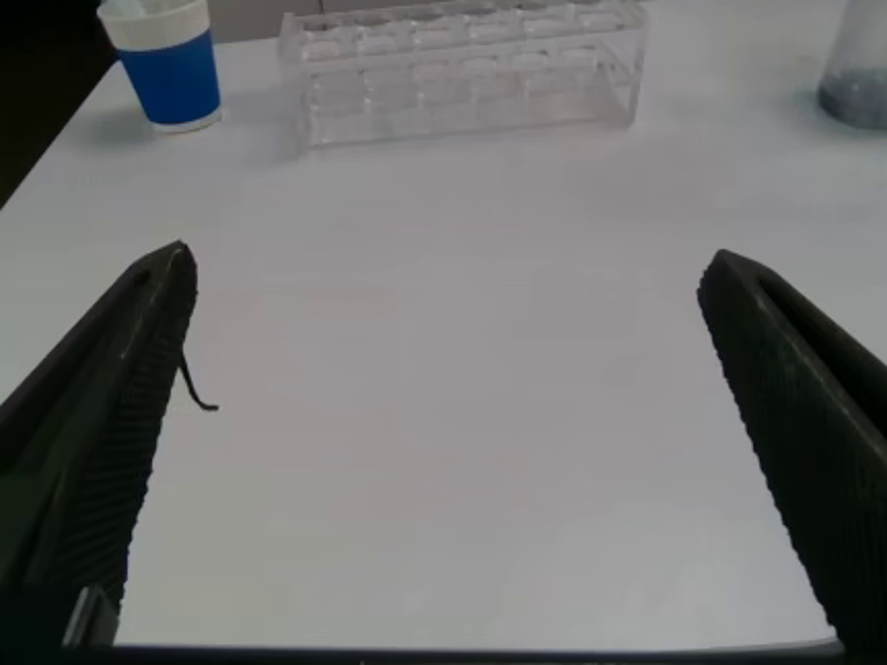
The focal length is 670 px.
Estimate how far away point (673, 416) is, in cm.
27.1
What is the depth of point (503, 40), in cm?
43.1
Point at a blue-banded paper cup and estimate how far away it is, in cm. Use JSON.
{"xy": [161, 40], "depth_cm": 45.9}
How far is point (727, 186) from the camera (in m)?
0.393
